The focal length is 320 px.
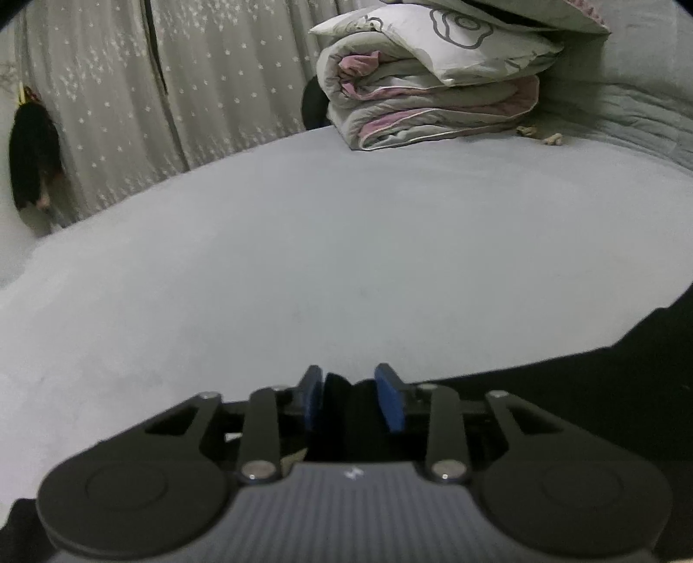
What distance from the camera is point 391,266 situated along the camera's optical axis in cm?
23.6

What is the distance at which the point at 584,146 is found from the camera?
1.401ft

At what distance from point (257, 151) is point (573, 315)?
0.99m

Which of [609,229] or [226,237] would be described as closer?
[609,229]

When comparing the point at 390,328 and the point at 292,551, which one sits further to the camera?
the point at 390,328

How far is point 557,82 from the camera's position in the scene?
0.51 metres

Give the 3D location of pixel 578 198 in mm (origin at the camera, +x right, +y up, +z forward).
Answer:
(249, 112, 283)

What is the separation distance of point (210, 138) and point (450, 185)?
196.9 centimetres

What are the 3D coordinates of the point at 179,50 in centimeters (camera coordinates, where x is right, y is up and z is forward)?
(-111.8, 158.3, 135.8)

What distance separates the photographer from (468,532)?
4.0 cm

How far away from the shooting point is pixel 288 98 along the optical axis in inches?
69.65

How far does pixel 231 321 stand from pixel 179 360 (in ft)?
0.15

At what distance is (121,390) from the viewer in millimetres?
177

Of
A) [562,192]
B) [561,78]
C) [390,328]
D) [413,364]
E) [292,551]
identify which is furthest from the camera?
[561,78]

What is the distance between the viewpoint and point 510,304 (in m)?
0.18

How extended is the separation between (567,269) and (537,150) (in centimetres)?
37.4

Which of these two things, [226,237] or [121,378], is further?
[226,237]

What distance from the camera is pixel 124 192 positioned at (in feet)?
5.63

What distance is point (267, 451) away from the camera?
66 millimetres

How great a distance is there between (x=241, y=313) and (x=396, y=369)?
125 millimetres

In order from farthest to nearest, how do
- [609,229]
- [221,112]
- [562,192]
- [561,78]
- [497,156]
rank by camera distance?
1. [221,112]
2. [561,78]
3. [497,156]
4. [562,192]
5. [609,229]

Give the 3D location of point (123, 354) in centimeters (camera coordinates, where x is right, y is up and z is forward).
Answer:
(-18.7, -4.5, 20.9)

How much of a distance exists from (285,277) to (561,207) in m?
0.28
